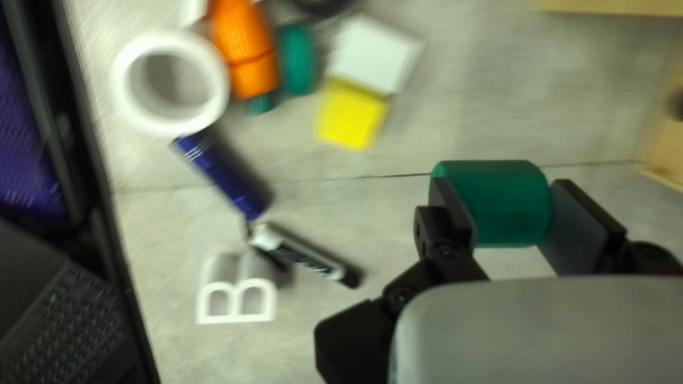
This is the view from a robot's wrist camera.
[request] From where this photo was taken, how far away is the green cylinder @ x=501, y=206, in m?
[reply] 0.150
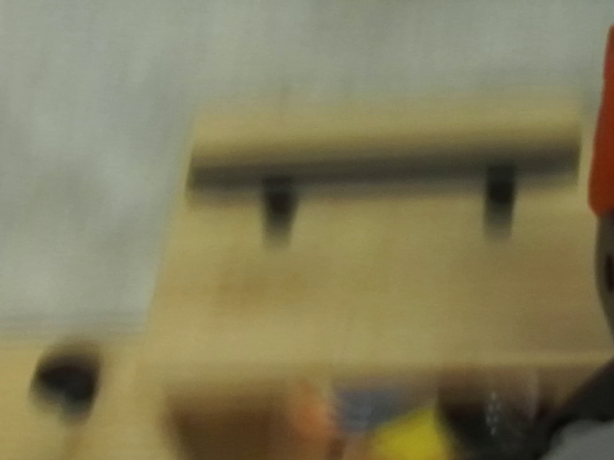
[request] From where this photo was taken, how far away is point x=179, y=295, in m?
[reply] 0.326
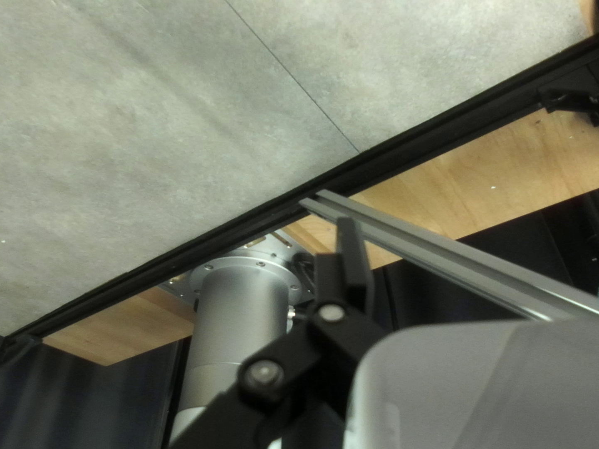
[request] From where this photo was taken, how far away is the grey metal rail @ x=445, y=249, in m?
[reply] 0.262
